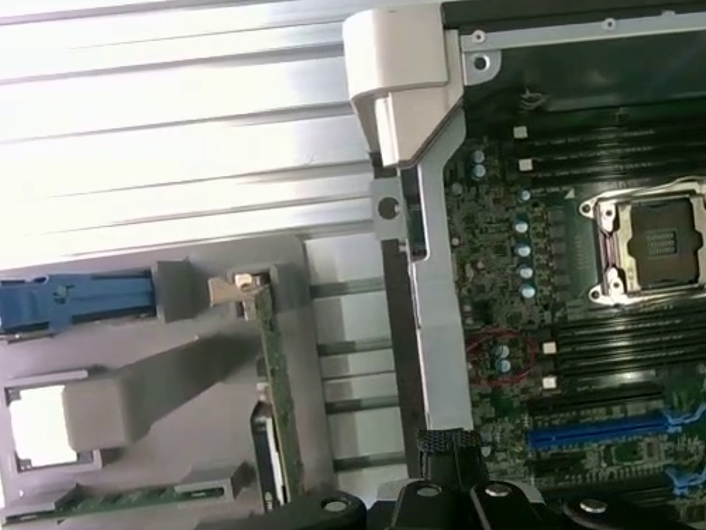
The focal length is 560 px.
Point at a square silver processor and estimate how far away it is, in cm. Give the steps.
Pixel: (661, 233)
Opposite edges: (654, 186), (666, 298)
Apparent span = sqrt((666 - 654)^2 + (298 - 186)^2) = 113 px
Actual span ≈ 7.3 cm
Distance = focal length * actual span / apparent span = 560 * 7.3 / 113 = 36.2 cm
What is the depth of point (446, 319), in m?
0.209
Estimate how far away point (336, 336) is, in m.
0.376
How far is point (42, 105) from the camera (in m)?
0.365
